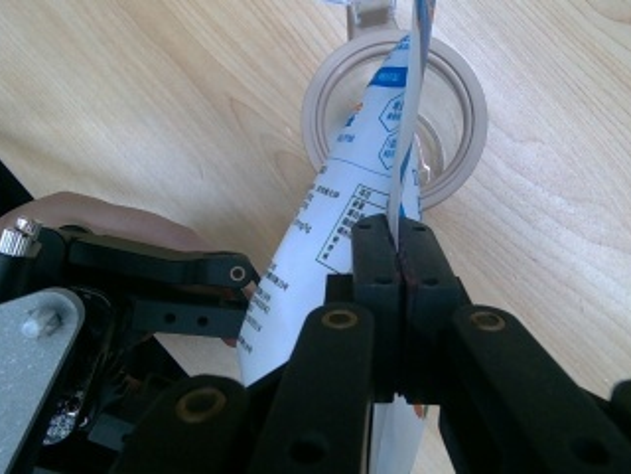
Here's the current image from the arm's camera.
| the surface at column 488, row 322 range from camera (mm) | 71 |
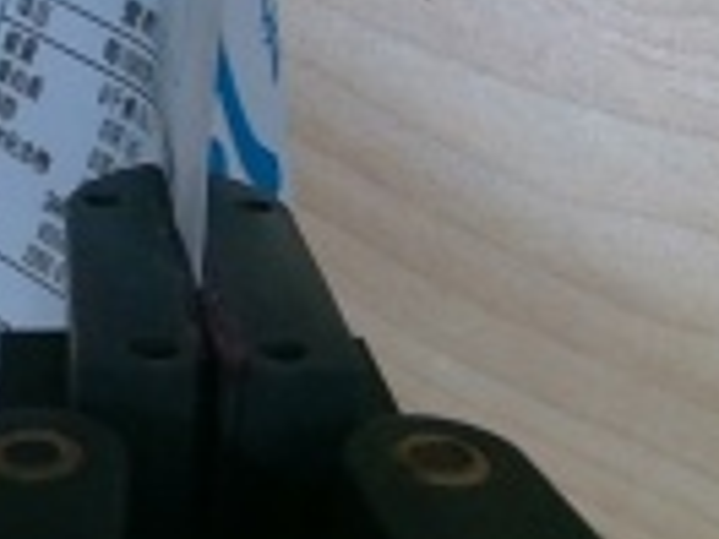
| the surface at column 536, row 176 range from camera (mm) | 218 |
